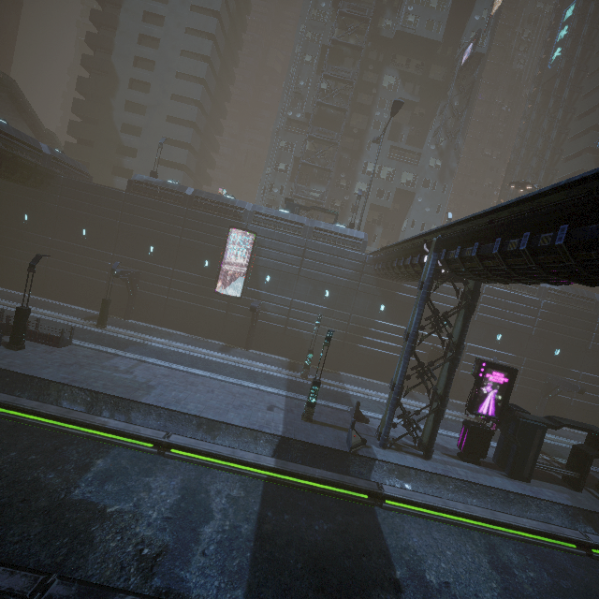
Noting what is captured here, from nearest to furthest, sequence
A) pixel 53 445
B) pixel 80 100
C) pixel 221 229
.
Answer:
pixel 53 445
pixel 221 229
pixel 80 100

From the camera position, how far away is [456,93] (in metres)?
41.9

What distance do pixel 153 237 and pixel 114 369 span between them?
1524 centimetres

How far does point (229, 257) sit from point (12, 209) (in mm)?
21391

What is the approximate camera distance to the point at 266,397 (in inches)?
769

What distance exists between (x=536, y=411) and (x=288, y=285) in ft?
91.9

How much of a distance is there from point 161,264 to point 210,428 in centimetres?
1980

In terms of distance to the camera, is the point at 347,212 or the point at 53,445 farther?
the point at 347,212

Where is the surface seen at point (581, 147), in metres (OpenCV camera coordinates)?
(38.72, -20.87, 41.09)

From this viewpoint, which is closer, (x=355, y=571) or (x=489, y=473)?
(x=355, y=571)

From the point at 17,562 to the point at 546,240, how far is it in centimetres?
1713

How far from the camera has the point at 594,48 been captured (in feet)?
141

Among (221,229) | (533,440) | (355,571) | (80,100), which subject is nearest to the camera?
(355,571)

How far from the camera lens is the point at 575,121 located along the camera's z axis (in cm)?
4362

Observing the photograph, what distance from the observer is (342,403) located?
21734mm

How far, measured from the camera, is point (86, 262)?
2909cm

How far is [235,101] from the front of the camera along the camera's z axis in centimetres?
7144

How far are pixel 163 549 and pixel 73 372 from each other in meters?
11.4

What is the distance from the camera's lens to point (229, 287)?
2936cm

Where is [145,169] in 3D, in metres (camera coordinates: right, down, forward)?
(-21.78, -18.34, 42.38)

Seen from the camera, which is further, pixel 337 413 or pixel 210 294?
pixel 210 294

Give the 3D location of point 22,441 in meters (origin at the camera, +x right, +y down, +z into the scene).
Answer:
(-11.17, 5.73, 12.09)

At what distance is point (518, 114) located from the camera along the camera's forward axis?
2591 inches
